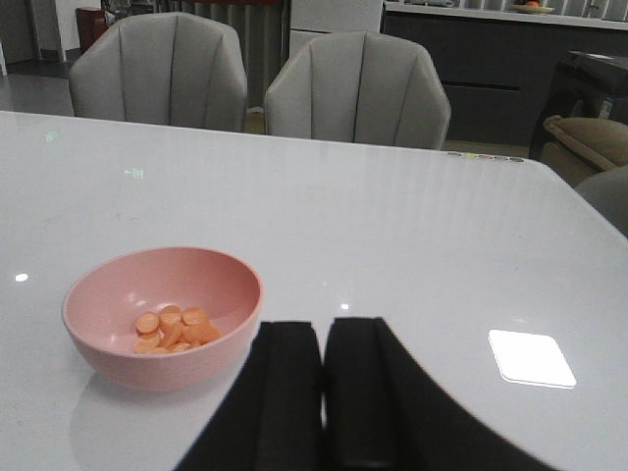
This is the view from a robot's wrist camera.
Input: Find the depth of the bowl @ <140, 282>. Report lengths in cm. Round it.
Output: Approx. 38 cm
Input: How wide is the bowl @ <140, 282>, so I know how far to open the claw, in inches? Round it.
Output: Approx. 5 in
